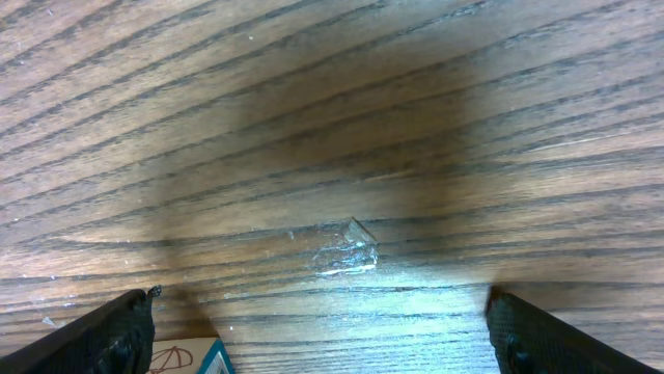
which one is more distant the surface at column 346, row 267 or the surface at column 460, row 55 the surface at column 346, row 267
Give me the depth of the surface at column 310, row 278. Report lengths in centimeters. 10.4 cm
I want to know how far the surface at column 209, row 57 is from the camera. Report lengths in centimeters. 8.6 cm
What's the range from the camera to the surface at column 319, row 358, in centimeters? 11.4 cm
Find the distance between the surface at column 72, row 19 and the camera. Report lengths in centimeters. 8.9 cm
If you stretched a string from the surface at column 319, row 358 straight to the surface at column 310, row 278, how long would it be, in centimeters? 3.2 cm
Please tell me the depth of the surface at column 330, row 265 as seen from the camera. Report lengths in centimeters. 10.1 cm
